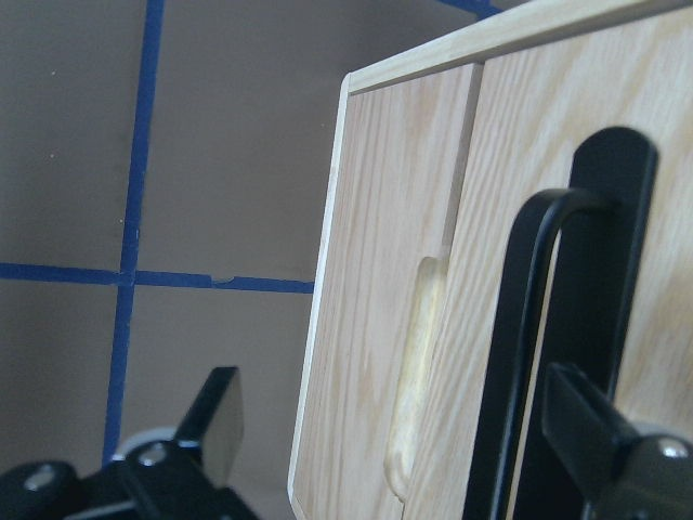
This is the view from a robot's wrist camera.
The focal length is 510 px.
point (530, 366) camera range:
14 centimeters
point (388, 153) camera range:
29 centimeters
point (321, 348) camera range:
36 centimeters
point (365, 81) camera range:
33 centimeters
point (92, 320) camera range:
33 centimeters
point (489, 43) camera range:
21 centimeters
